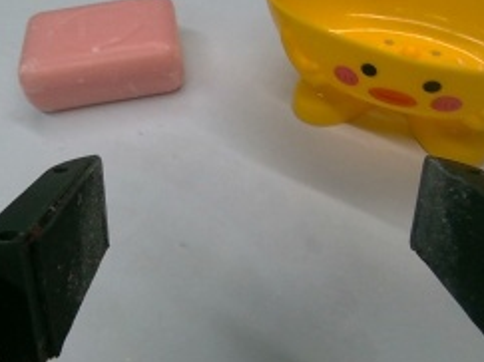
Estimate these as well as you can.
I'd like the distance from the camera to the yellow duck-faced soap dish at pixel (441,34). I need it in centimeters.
around 18.9 centimeters
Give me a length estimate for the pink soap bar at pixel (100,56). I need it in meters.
around 0.075 meters
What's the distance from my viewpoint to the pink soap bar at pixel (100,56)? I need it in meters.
around 0.200 meters
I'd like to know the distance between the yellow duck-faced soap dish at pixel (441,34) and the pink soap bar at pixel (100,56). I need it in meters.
around 0.153 meters
